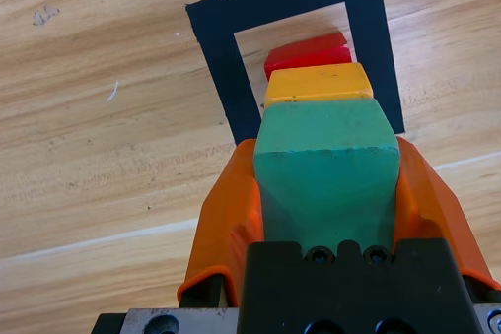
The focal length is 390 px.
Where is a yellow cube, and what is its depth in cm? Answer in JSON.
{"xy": [344, 80], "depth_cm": 15.1}
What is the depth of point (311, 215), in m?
0.114
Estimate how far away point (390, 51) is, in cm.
21.5
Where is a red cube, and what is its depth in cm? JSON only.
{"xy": [326, 48], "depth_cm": 18.0}
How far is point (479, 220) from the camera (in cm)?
25.7
